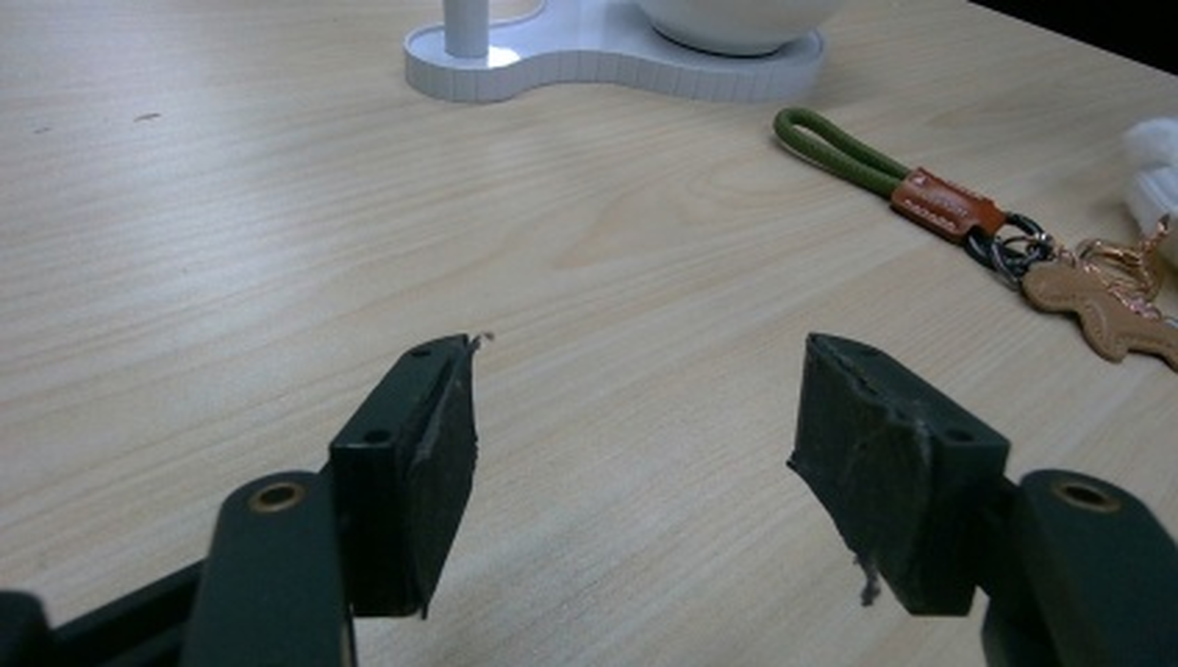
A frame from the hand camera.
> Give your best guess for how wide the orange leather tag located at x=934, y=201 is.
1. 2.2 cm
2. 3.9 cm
1
